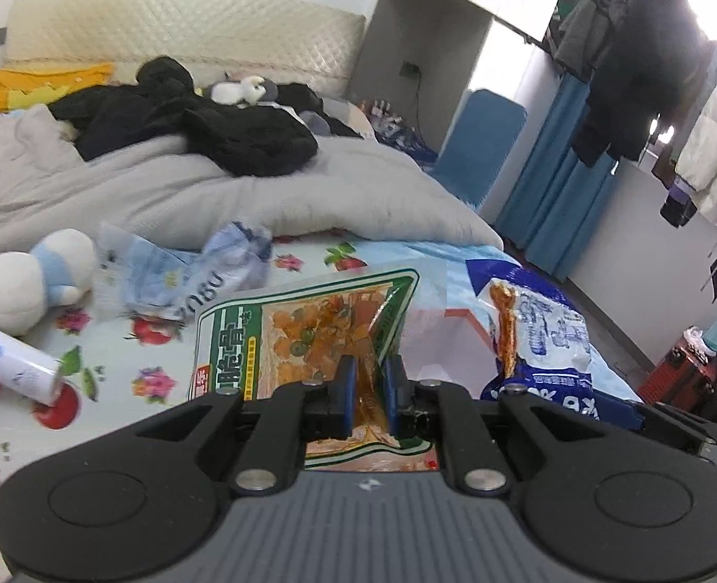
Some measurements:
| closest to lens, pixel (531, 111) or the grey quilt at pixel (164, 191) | the grey quilt at pixel (164, 191) |
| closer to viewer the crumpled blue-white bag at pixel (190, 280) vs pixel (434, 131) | the crumpled blue-white bag at pixel (190, 280) |
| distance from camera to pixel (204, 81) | 147 centimeters |
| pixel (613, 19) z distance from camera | 94 centimeters |
